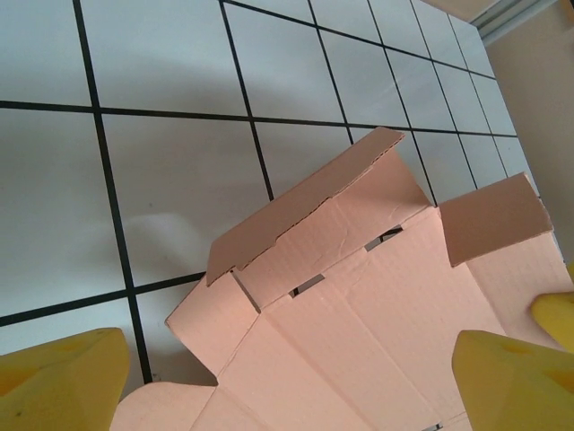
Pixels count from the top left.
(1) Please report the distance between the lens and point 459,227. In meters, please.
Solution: about 0.15 metres
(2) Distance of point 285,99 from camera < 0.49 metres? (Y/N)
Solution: Y
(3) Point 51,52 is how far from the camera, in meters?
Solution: about 0.19 metres
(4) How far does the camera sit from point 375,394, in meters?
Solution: about 0.21 metres
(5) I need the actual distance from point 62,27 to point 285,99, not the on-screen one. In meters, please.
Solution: about 0.15 metres
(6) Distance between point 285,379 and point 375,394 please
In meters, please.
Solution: about 0.06 metres
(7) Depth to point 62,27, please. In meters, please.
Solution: about 0.19 metres
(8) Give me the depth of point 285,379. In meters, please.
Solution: about 0.19 metres
